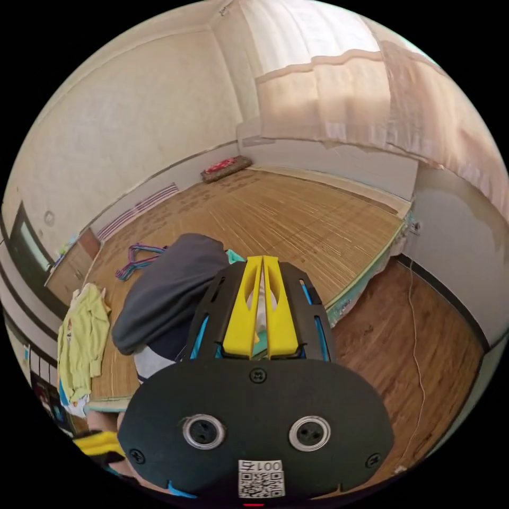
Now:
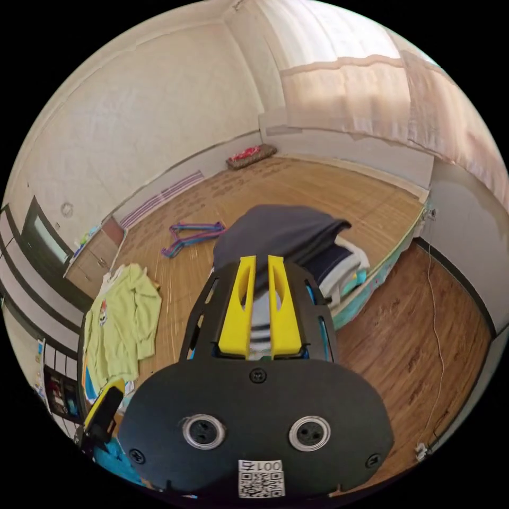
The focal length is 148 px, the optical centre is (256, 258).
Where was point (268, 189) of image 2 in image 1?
[226, 207]
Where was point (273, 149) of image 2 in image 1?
[247, 161]
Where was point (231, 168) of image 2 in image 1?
[204, 181]
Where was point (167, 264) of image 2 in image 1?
[121, 287]
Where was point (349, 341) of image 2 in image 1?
hidden
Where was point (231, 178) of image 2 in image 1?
[201, 192]
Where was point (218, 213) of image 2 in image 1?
[174, 233]
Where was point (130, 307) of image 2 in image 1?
[87, 327]
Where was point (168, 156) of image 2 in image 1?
[143, 168]
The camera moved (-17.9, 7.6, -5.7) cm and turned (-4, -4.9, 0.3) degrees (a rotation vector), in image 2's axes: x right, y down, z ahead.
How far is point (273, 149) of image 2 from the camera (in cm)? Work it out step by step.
In image 1: (247, 161)
Lens distortion: too large to triangulate
Depth: about 148.1 cm
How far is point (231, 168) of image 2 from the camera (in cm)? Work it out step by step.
In image 1: (204, 181)
Lens distortion: too large to triangulate
Depth: about 157.5 cm
